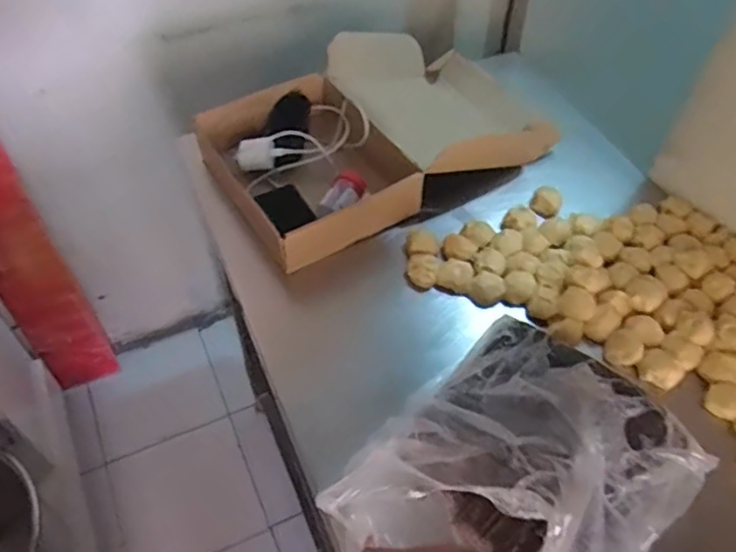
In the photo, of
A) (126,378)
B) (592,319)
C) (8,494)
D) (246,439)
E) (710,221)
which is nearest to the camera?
(592,319)

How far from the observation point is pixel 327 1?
4.034ft

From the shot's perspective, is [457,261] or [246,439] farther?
[246,439]

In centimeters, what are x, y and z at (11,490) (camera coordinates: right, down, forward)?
(-63.5, 38.3, 113.2)

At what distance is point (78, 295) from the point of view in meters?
1.428

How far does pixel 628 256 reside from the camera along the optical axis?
2.633ft

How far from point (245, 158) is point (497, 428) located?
0.505 meters

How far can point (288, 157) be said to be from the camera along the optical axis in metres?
0.882

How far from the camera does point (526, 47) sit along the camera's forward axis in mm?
1289

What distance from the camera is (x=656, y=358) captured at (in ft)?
2.313

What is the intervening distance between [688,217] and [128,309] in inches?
48.97

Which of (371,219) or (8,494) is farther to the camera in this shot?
(8,494)

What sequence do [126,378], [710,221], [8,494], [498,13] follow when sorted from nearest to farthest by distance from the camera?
[710,221] < [8,494] < [498,13] < [126,378]

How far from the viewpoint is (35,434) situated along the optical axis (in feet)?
3.821

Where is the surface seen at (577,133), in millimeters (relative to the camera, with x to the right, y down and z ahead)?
(336, -229, 1018)

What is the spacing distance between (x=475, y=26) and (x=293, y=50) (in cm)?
37.4

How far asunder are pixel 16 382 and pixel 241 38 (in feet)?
2.479

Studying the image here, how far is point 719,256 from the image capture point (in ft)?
2.567

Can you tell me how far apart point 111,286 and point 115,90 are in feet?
1.601

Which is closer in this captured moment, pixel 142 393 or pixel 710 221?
pixel 710 221

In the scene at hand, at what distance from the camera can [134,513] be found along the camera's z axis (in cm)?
141.5

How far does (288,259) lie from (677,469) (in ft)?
1.547

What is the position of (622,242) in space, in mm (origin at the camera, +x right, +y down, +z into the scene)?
(326, -43, 812)
